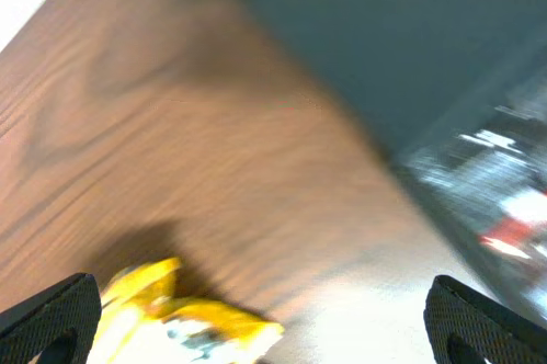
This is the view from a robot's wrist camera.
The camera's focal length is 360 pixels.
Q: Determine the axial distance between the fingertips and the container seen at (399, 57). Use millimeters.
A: The container seen at (399, 57): 183 mm.
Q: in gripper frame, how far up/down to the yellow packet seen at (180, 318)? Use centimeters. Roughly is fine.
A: It's 13 cm down in the gripper's frame.
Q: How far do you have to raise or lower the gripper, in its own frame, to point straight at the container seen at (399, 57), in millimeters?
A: You'd move 32 mm up.
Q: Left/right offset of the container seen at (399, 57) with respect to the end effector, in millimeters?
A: Should be 97 mm right.
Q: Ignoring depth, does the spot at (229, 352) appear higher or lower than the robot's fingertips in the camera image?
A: The spot at (229, 352) is lower in the camera image.
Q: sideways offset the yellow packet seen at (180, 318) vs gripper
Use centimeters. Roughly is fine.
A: About 5 cm left.
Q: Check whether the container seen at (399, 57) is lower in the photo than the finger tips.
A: No.
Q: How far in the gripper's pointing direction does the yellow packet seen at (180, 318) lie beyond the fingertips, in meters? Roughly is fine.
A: Roughly 0.10 m.
